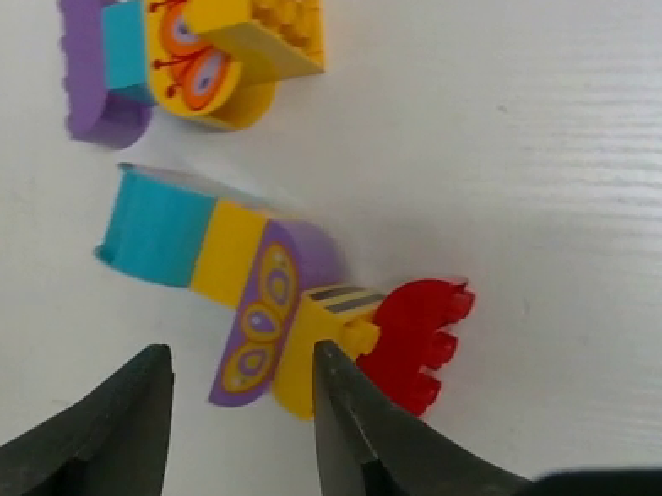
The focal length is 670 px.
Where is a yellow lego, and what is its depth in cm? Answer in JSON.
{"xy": [233, 235], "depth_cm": 21.3}
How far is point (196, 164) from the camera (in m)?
0.272
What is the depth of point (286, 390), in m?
0.204
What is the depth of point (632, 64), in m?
0.204
